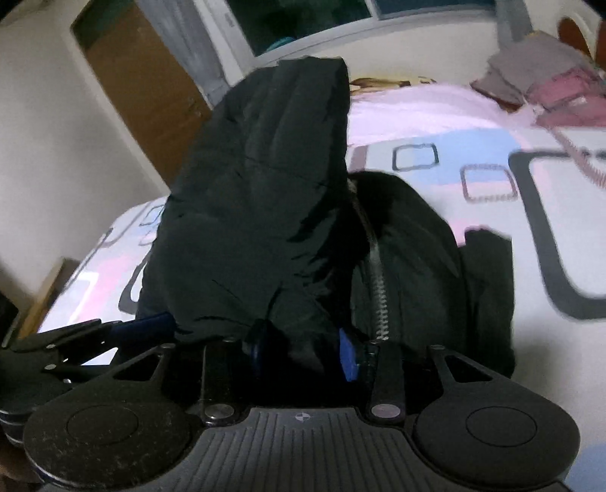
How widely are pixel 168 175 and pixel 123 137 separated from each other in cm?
56.5

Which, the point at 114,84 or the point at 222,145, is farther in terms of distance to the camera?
the point at 114,84

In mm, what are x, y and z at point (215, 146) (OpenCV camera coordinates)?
(-55, -72, 161)

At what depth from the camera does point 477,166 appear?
0.250m

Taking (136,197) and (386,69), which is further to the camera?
(136,197)

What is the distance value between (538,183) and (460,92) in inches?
15.34

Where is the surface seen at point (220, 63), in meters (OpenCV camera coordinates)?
(-0.520, -1.246, 1.407)

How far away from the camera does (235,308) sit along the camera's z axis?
14.2 cm

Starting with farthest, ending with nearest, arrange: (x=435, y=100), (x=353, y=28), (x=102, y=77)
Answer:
1. (x=102, y=77)
2. (x=353, y=28)
3. (x=435, y=100)

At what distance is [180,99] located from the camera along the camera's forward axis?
157.4 cm

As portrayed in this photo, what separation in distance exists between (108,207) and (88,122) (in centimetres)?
75.1

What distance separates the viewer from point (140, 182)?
6.794 ft

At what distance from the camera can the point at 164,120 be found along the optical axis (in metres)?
1.728

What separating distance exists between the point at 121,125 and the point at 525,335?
2629 mm

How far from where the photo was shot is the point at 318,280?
0.435 ft

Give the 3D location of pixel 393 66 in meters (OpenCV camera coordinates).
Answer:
(0.502, -1.083, 1.233)

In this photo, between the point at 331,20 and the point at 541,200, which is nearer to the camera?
the point at 541,200

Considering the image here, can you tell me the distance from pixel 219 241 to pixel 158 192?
98.99 inches

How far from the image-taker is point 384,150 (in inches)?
12.99

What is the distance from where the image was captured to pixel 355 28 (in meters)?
1.150

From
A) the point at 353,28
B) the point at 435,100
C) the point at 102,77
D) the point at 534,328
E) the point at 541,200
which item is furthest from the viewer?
the point at 102,77

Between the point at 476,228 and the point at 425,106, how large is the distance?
0.362 m

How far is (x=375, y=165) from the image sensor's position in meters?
0.312
